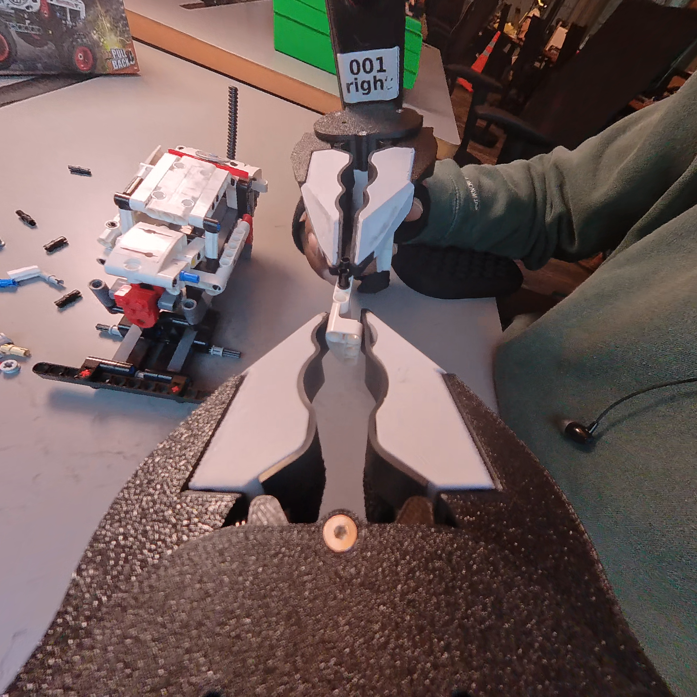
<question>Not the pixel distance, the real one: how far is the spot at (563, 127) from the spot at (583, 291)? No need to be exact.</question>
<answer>110 cm or so.</answer>
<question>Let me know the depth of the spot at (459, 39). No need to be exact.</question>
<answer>Approximately 230 cm.</answer>
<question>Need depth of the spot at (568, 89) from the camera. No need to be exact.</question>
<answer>It's 100 cm away.</answer>
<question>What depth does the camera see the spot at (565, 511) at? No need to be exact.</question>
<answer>Close to 6 cm.</answer>
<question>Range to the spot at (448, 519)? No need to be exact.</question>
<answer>6 cm, roughly.</answer>
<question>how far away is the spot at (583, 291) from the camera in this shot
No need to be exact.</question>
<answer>Roughly 24 cm.</answer>
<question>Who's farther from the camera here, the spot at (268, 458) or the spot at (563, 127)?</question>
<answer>It would be the spot at (563, 127).</answer>
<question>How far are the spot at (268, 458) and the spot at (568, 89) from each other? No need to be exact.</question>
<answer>Around 151 cm.</answer>
